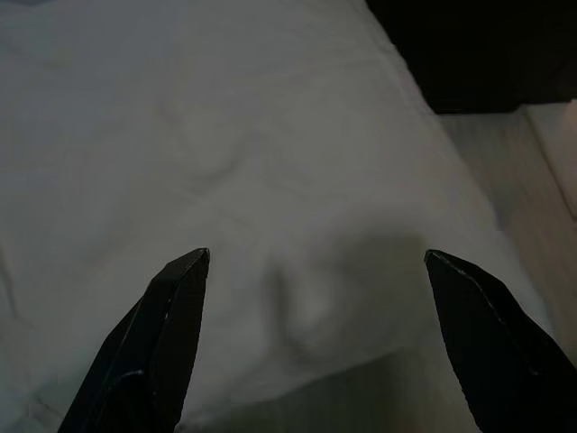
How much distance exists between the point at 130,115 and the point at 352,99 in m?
0.131

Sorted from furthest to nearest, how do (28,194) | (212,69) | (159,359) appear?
(212,69), (28,194), (159,359)

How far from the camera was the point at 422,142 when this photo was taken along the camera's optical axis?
0.734ft

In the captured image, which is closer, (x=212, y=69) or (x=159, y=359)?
(x=159, y=359)

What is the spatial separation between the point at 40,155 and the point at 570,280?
3.104 feet

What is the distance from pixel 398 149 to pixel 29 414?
23.2cm

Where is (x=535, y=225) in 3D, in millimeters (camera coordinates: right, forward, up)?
(547, 804, -30)

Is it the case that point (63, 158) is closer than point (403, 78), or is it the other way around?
point (63, 158)

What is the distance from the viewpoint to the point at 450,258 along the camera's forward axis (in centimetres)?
10.1

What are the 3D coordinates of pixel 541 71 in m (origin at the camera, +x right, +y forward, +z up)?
(0.549, 0.790, 0.306)

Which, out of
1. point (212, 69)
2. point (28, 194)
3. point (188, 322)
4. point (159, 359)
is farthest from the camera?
point (212, 69)

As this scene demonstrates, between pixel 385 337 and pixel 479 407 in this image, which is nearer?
pixel 479 407

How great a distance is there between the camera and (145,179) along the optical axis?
0.201m

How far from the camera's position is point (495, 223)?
0.208m

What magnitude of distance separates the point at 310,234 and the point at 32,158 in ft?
0.524

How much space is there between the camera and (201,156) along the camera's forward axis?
0.676 feet

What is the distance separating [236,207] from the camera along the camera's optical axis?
0.201 meters

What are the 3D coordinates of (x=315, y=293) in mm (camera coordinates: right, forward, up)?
(15, 201, -45)

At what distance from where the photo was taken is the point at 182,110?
0.705 ft

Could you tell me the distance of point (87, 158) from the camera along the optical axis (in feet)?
0.665

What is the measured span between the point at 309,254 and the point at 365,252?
3.0cm

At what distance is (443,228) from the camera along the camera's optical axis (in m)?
0.199

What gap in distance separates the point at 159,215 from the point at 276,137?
0.256 ft
